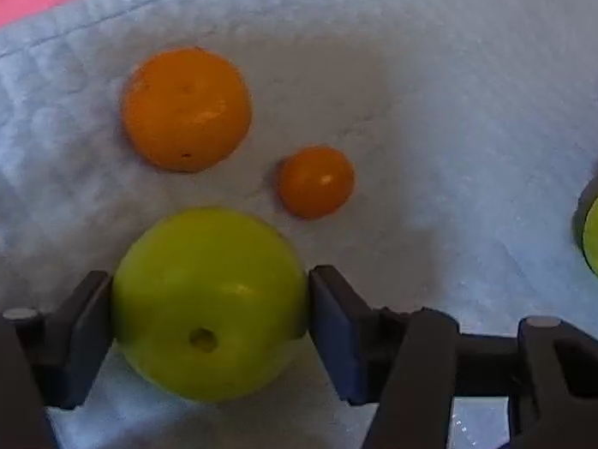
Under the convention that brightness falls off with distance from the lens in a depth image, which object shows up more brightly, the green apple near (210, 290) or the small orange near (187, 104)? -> The green apple
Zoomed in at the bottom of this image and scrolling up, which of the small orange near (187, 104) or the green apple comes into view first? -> The green apple
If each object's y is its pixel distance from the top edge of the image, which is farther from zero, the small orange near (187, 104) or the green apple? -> The green apple
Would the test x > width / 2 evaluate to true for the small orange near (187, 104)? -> No
